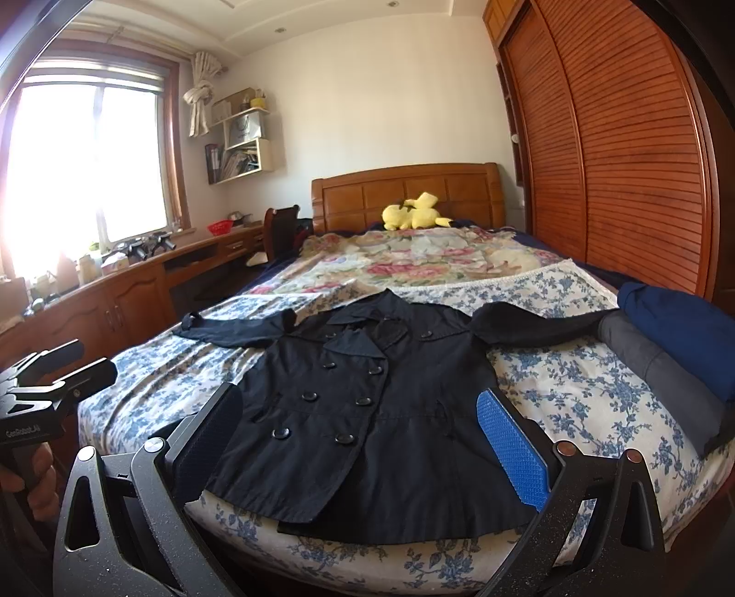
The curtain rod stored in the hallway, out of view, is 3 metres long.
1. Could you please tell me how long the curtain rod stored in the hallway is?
The curtain rod stored in the hallway is 3 metres long.
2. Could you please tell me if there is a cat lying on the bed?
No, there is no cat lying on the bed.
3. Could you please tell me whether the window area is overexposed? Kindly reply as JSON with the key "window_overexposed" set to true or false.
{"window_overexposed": true}
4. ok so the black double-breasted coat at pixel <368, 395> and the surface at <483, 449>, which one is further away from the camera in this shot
The black double-breasted coat at pixel <368, 395>.
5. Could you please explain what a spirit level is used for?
A spirit level is used to check whether a surface is perfectly horizontal or vertical.
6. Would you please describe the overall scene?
This is a bedroom where a dark garment is spread out on a bed with floral bedding, and a yellow plush toy rests near the wooden headboard. A bright window and a long wooden desk are on the left, while a large wooden wardrobe with slatted doors stands on the right. Black gripper jaws with blue pads are visible in the foreground.
